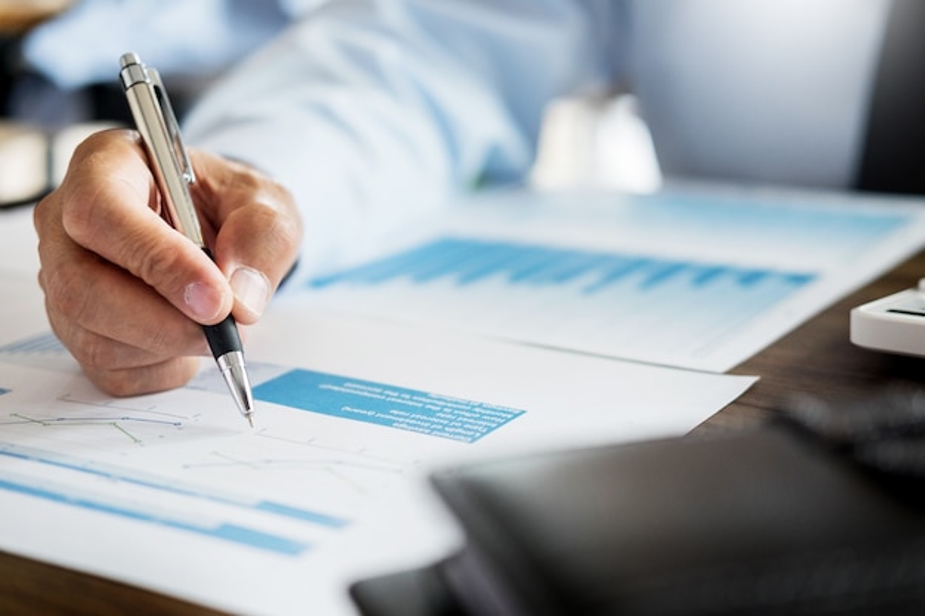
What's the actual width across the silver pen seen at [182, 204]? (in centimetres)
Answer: 1.0 centimetres
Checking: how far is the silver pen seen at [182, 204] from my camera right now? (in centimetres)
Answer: 58.1 centimetres
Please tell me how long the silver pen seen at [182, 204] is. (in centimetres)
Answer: 13.3 centimetres
